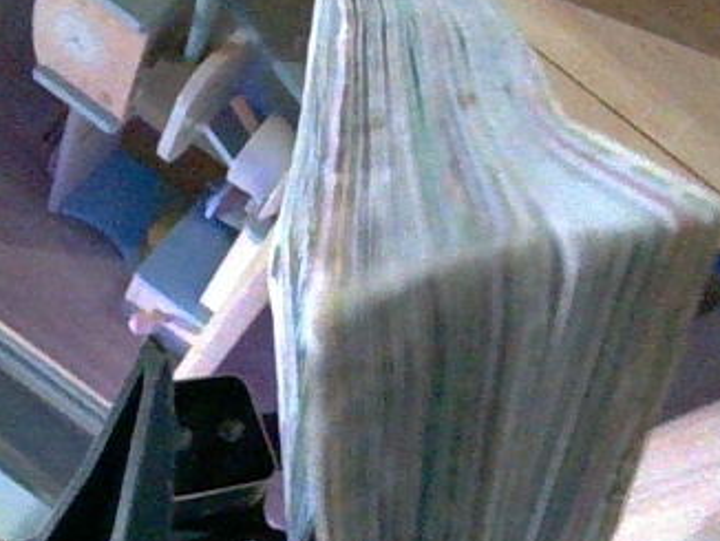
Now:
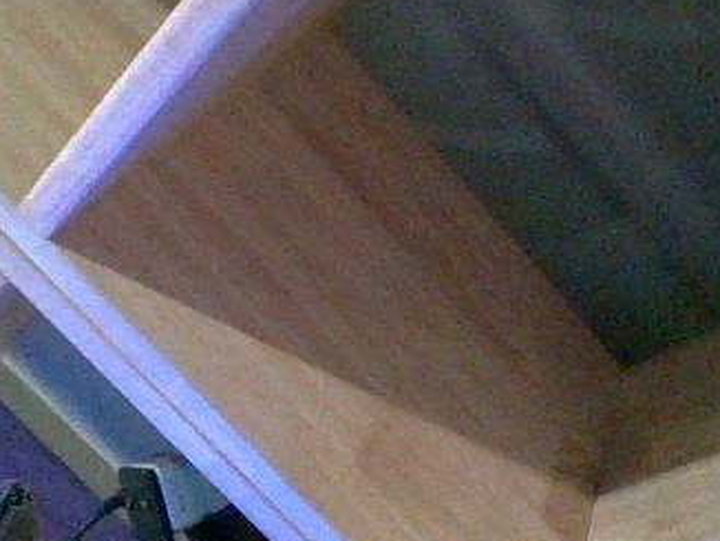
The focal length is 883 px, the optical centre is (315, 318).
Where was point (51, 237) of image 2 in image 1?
out of view
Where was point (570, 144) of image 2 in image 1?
out of view
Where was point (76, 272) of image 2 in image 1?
[557, 16]
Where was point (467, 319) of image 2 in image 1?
out of view
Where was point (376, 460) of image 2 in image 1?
out of view
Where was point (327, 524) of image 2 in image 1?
out of view
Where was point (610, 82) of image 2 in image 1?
out of view
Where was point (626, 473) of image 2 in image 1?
out of view
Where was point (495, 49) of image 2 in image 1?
out of view
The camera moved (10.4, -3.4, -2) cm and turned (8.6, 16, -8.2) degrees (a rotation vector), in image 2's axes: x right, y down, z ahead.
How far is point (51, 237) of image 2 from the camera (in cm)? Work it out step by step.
In image 1: out of view, so can't triangulate
Estimated depth ≈ 36.0 cm
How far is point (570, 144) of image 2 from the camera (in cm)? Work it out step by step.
In image 1: out of view, so can't triangulate
Estimated depth ≈ 72.2 cm
